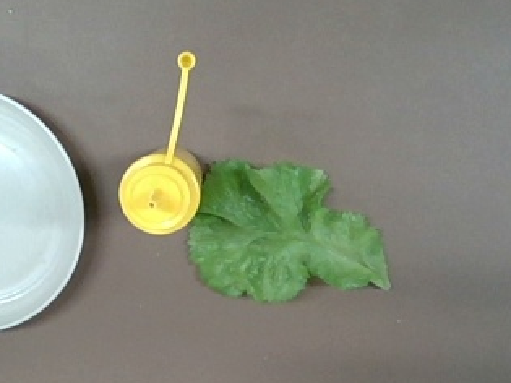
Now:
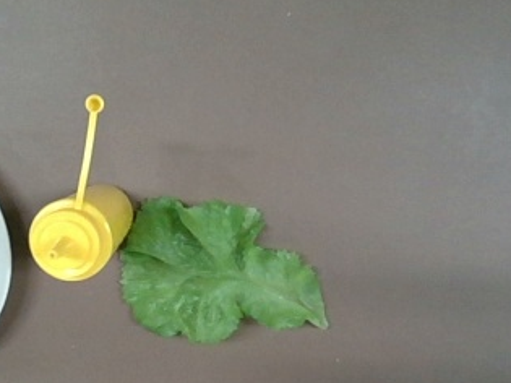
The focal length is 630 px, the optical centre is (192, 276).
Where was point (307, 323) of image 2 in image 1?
[371, 284]
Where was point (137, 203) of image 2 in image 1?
[205, 165]
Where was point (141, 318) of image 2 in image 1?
[208, 278]
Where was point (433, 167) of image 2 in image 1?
[499, 130]
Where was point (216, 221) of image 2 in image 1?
[286, 182]
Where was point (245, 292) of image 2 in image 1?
[311, 253]
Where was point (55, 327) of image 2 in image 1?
[123, 287]
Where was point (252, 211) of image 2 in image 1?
[319, 174]
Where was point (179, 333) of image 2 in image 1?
[244, 293]
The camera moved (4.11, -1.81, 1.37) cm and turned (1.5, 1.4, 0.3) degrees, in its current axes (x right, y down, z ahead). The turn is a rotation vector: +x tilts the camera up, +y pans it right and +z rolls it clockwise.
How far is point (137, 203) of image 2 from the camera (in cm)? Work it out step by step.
In image 1: (205, 165)
Lens distortion: small
Without the rotation = (205, 165) rotated by (-1.5, -1.4, -0.3) degrees = (189, 182)
Disparity in x = 189 - 137 = 52 px
Pixels from centre = 189 - 192 = -3 px
Depth = (focal length * move right - pixels from centre * move ahead) / disparity = (630 * 4.11 - (-3) * 1.37) / 52 = (2589.3 - (-4.11)) / 52 = 2593.41 / 52 = 49.9 cm
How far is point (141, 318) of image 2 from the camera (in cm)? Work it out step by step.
In image 1: (208, 278)
Lens distortion: small
Without the rotation = (208, 278) rotated by (-1.5, -1.4, -0.3) degrees = (193, 294)
Disparity in x = 193 - 141 = 52 px
Pixels from centre = 193 - 192 = 1 px
Depth = (focal length * move right - pixels from centre * move ahead) / disparity = (630 * 4.11 - 1 * 1.37) / 52 = (2589.3 - 1.37) / 52 = 2587.93 / 52 = 49.8 cm
